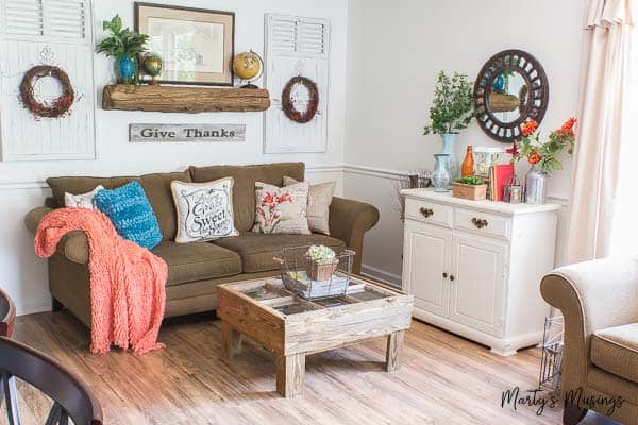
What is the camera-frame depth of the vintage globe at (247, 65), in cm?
519.5
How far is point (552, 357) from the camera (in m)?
3.62
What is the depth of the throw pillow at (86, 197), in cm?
428.1
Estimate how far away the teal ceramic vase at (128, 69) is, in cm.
468.0
